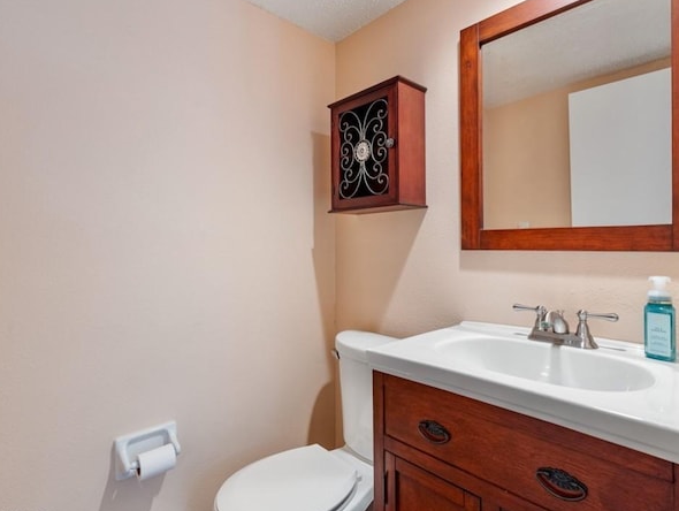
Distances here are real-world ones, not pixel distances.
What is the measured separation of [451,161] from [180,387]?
1270mm

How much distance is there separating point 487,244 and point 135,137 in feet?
4.00

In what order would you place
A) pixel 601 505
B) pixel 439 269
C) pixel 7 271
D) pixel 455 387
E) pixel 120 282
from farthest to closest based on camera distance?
pixel 439 269 → pixel 120 282 → pixel 7 271 → pixel 455 387 → pixel 601 505

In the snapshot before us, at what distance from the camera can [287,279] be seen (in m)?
1.64

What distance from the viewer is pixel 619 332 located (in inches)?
40.7

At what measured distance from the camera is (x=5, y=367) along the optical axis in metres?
1.01

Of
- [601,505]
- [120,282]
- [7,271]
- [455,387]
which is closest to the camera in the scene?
[601,505]

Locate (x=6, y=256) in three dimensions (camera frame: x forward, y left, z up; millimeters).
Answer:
(1016, 908, -2)

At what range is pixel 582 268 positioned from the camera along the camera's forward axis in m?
1.09

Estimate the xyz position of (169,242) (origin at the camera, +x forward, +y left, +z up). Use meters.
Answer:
(1.31, 0.59, 0.05)

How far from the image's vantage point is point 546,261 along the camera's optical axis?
3.81 ft

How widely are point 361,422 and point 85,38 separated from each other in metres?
1.57

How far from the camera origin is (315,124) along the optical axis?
176 cm

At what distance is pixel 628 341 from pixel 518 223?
44cm

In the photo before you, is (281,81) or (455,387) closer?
(455,387)

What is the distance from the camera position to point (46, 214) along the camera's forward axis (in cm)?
108

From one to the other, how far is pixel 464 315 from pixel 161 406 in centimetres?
110

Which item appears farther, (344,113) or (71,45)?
(344,113)

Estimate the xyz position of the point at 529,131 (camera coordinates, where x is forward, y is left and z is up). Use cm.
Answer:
(123, -62, 40)

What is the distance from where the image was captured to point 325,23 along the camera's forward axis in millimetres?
1674

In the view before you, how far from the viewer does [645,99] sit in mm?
994

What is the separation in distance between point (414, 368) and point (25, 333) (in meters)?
1.07

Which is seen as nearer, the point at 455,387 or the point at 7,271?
the point at 455,387
